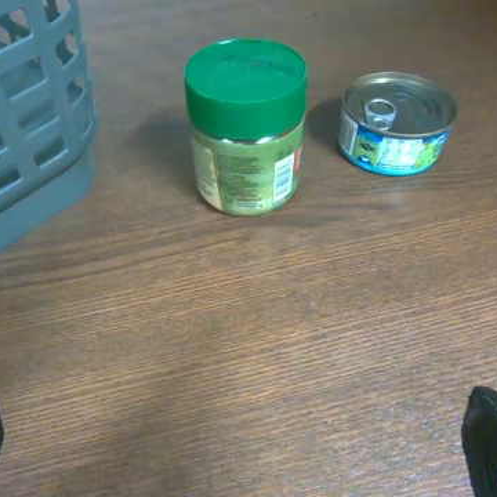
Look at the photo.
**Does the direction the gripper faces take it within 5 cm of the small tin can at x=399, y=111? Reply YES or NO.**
NO

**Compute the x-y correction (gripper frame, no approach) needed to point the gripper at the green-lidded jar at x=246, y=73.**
right: 0.5 cm; up: 5.6 cm

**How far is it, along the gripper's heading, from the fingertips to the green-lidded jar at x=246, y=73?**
18.1 cm

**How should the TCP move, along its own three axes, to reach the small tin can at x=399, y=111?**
right: 10.8 cm; up: 3.0 cm; forward: 23.7 cm

